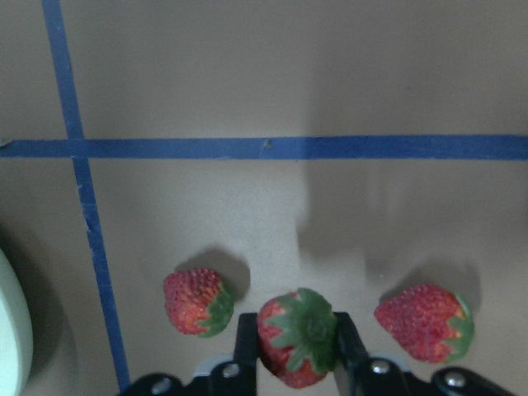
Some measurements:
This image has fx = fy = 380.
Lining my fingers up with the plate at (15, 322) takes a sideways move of 15 cm left.
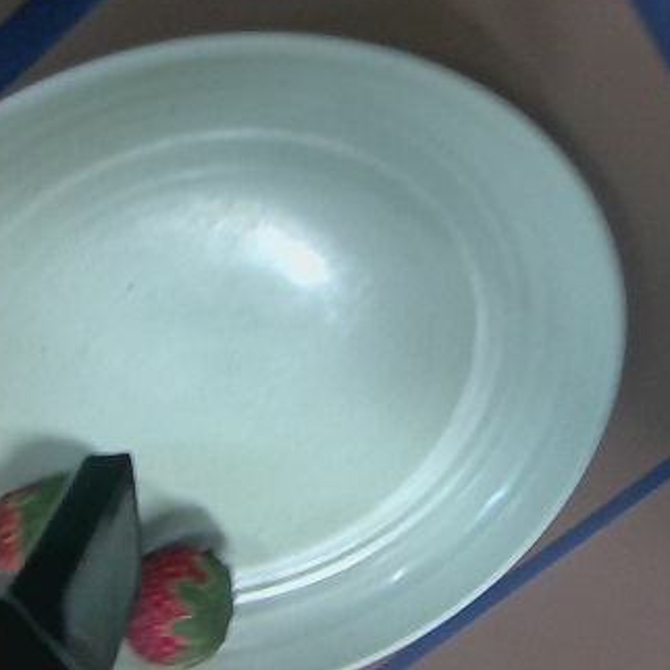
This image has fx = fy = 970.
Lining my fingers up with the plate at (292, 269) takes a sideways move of 3 cm left.
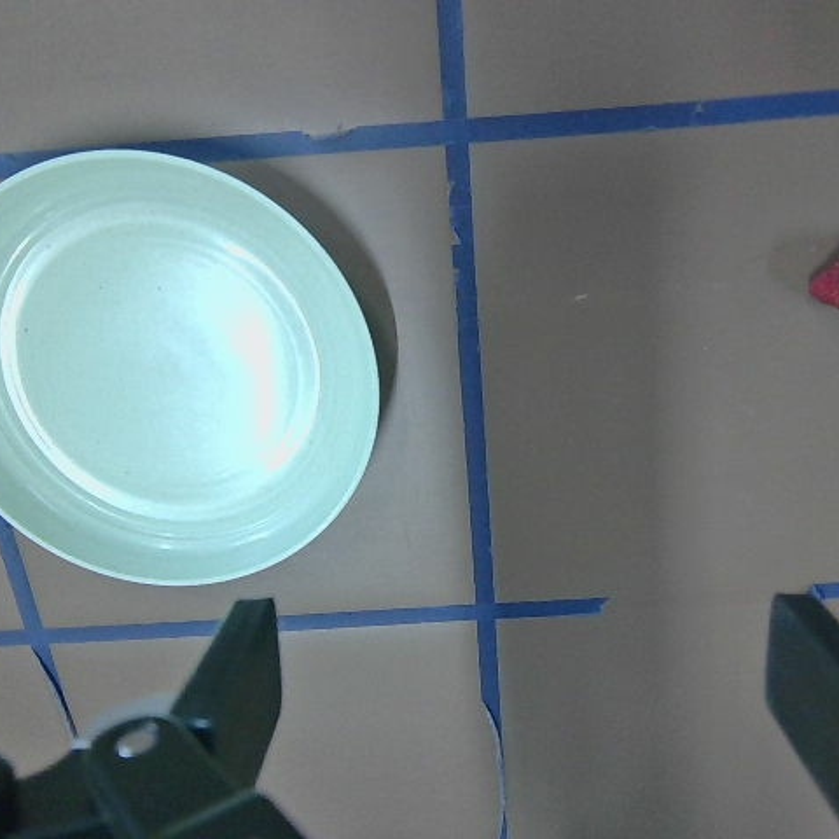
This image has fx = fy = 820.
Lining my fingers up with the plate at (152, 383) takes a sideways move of 16 cm left.
